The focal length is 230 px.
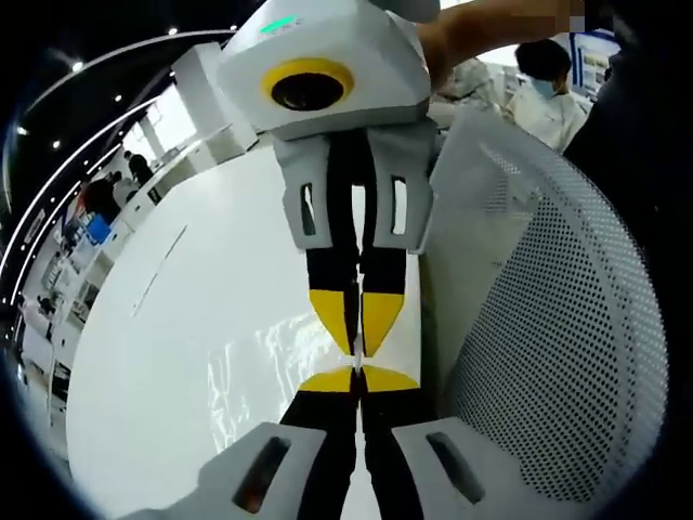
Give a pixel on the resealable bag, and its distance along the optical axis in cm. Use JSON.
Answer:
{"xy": [260, 369], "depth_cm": 21.7}

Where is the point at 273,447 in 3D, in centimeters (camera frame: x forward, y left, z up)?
(4.8, 2.4, -5.5)

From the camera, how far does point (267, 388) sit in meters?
0.201

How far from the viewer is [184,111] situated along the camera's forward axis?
3.093 m

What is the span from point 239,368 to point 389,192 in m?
0.245

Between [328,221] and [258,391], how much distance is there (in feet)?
0.658

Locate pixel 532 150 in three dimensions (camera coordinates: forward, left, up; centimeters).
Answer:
(12.7, -14.5, 9.0)

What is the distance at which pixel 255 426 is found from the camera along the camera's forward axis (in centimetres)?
17.4

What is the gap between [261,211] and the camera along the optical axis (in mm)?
431

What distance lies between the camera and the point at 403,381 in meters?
0.086

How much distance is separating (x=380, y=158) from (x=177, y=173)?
3599 mm

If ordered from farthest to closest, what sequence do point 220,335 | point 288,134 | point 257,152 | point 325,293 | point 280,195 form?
point 257,152 > point 280,195 > point 220,335 > point 325,293 > point 288,134

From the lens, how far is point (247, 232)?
39.4 cm

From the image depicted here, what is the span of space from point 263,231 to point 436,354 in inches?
13.14

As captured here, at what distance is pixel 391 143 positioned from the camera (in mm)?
96

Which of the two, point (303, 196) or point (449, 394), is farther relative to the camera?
point (449, 394)

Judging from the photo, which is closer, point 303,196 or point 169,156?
point 303,196

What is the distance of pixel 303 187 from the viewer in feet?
0.375
